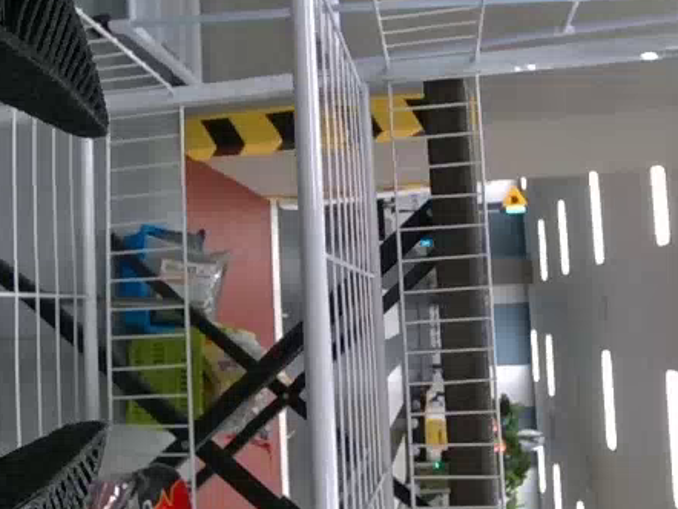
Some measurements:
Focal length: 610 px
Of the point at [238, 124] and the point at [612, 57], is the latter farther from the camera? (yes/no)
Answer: no
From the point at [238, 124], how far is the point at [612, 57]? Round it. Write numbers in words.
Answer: one hundred twenty-one centimetres
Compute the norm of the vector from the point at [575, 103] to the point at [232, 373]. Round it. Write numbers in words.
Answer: one hundred three centimetres
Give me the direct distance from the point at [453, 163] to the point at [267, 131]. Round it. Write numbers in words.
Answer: one hundred thirteen centimetres
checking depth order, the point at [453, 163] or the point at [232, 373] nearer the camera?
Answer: the point at [453, 163]
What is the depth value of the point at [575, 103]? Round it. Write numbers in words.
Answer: one hundred forty-eight centimetres
